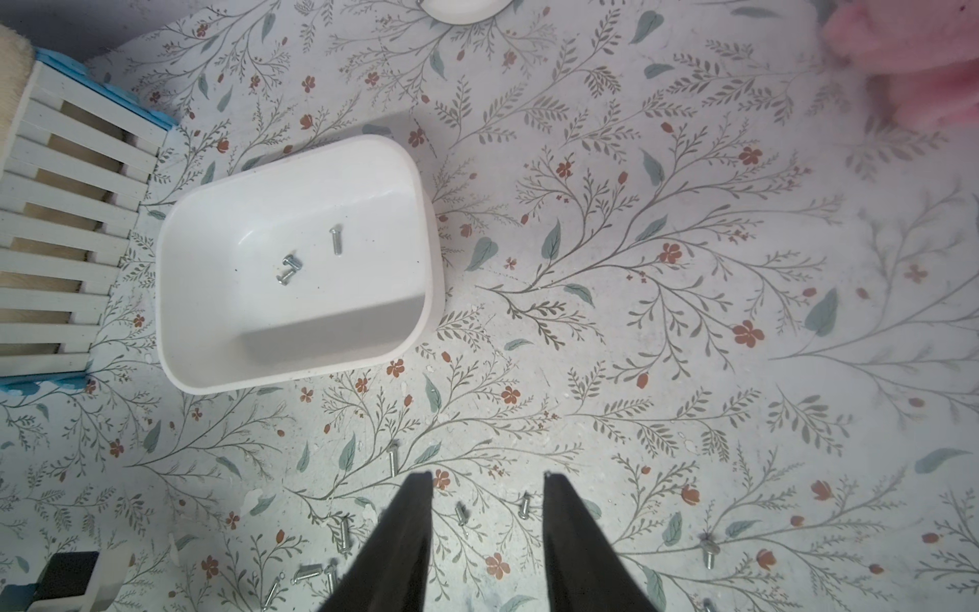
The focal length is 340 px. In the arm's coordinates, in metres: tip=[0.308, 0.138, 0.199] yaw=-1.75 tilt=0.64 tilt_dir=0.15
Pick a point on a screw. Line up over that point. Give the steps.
Screw: pixel (307, 572)
Going straight down, the gripper lands at: (542, 401)
Error right in the image ~ -0.207 m
Error up in the image ~ -0.144 m
Image right, in the arm's axes = (cos(yaw), sin(yaw)) = (cos(-1.75), sin(-1.75)) = (-0.178, -0.984)
Image up, in the arm's axes = (-sin(yaw), cos(yaw)) = (0.984, -0.178)
Move = error right * image right + error up * image up = -0.207 * (-0.178, -0.984) + (-0.144) * (0.984, -0.178) = (-0.105, 0.229) m
New position = tip + move = (0.308, 0.138) + (-0.105, 0.229) = (0.203, 0.367) m
Length of the move = sqrt((-0.105)**2 + 0.229**2) = 0.252 m
Lined up to begin with (within 0.02 m)? 0.252 >= 0.02, so no
